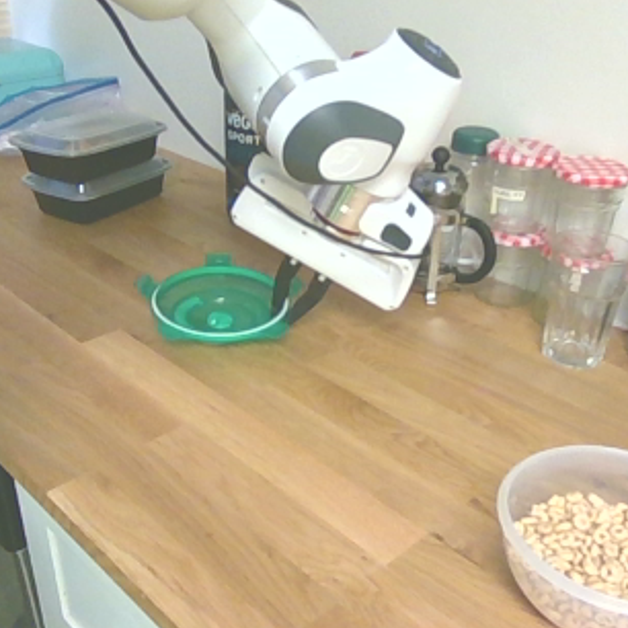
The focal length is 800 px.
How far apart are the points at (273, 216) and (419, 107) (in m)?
0.199
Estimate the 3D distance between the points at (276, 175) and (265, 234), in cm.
6.8
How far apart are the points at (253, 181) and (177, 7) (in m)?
0.319
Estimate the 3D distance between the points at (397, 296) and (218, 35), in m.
0.303
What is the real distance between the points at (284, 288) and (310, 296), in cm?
3.1
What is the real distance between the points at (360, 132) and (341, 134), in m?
0.016
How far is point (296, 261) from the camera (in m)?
0.838
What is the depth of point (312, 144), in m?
0.631
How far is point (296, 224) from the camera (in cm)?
80.4
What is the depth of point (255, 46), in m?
0.665
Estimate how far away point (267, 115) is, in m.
0.649
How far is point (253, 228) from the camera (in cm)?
82.5
